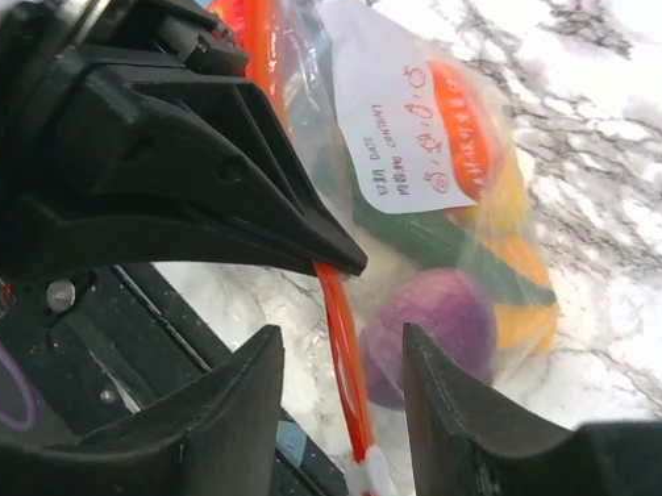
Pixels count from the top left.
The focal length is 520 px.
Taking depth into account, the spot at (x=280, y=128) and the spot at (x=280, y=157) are 1.0 centimetres apart.
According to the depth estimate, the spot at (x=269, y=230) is 16.3 centimetres from the camera.
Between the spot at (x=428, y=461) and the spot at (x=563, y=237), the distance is 32.1 centimetres.
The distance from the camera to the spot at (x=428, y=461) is 8.8 centimetres.
